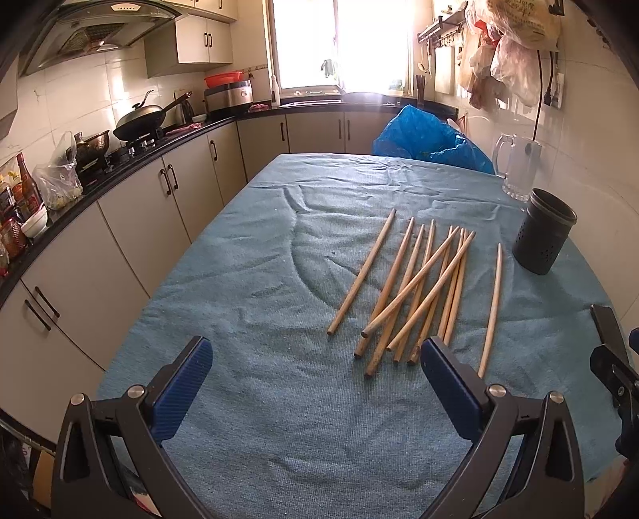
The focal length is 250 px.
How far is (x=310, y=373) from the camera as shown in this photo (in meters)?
0.182

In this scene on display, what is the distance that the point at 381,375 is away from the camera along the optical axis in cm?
17.6

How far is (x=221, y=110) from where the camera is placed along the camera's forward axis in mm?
1313

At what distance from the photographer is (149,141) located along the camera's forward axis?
913mm

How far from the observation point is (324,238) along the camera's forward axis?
31.3 cm

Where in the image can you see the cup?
(543, 234)

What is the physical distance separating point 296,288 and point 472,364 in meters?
0.187

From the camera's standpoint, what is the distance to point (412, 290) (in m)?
0.238

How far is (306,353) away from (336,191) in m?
0.309

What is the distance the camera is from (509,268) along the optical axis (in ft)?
0.839

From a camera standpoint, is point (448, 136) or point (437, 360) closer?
point (437, 360)

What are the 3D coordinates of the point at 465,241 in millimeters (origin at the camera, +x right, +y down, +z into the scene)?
(196, -35, 282)

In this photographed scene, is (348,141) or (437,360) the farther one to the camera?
(348,141)

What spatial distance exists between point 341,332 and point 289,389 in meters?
0.068

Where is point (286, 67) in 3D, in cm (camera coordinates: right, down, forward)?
(-25.8, -170.7, 156.4)

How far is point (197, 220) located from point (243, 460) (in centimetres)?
126.9

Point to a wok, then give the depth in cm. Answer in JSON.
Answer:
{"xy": [139, 118], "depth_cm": 78.6}

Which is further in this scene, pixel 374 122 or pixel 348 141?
pixel 348 141

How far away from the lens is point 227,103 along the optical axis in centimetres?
124.8
